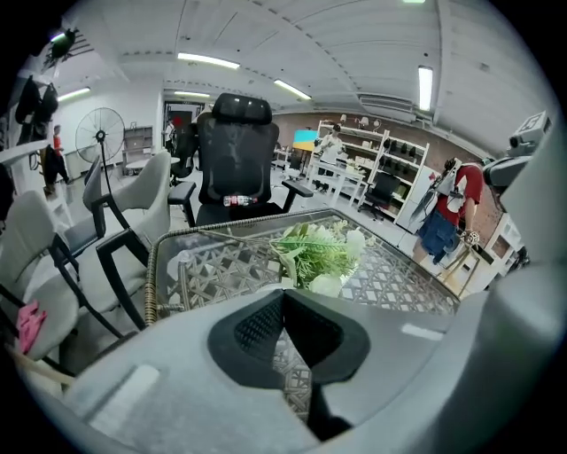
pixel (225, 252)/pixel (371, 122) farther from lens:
Pixel (371, 122)
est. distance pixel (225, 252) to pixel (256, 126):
0.8 m
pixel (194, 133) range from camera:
1.4 m
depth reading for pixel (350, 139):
3.2 m
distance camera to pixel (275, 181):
3.4 m
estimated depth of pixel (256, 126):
0.7 m
